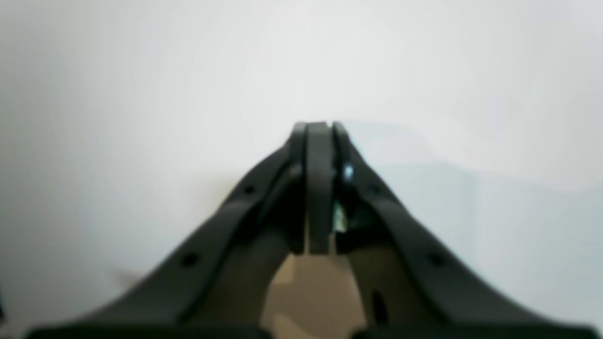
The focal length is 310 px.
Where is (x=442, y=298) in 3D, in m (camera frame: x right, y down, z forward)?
(0.024, 0.022, 0.053)

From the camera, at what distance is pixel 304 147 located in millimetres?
105

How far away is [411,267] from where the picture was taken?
60 millimetres

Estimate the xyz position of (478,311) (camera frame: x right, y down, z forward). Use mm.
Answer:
(29, 23, 51)

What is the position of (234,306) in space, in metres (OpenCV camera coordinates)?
(-0.015, 0.031, 0.072)

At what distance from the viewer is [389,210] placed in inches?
3.08

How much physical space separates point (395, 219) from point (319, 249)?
0.120ft

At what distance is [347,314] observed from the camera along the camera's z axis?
0.524 ft

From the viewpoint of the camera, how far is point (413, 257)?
0.205 feet

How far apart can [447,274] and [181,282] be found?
0.050 meters

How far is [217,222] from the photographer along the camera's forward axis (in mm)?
75

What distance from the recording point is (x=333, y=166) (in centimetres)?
10.0

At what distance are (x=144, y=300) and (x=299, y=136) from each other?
68mm

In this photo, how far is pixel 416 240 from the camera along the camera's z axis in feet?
0.222

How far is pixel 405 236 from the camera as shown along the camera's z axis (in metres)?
0.069
